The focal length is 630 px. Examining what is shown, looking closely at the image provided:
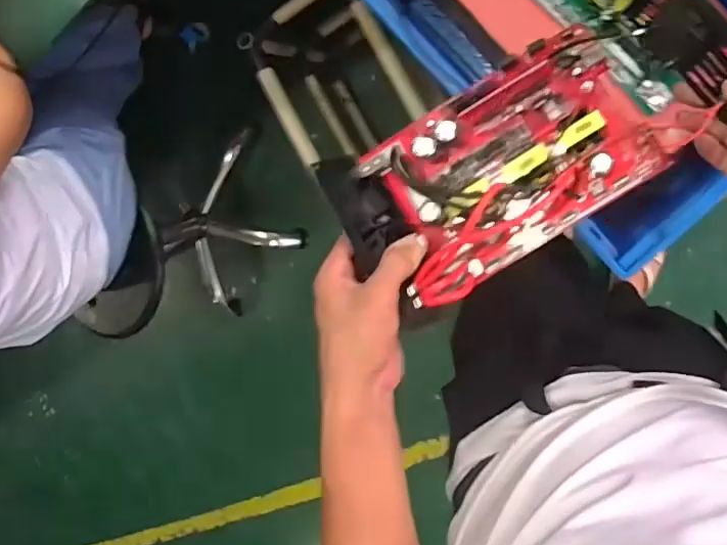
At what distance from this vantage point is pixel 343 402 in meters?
0.42

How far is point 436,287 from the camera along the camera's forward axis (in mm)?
431

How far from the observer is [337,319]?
1.384 ft

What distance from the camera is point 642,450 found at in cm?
36.8

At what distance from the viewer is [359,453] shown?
0.41 metres

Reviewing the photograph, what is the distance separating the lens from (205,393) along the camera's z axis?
180.9cm

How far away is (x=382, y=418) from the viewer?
1.382 ft

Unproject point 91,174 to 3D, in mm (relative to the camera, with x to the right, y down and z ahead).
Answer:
(-459, -153, 965)

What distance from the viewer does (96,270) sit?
0.97 metres

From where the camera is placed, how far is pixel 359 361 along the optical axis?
412 mm
